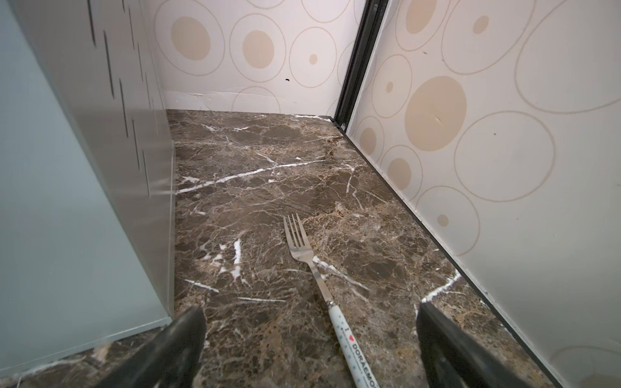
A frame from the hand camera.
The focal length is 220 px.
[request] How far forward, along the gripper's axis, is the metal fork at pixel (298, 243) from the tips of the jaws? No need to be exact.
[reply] approx. 5 inches
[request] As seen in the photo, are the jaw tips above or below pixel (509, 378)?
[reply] above
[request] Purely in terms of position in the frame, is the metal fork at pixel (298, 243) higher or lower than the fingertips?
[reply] higher
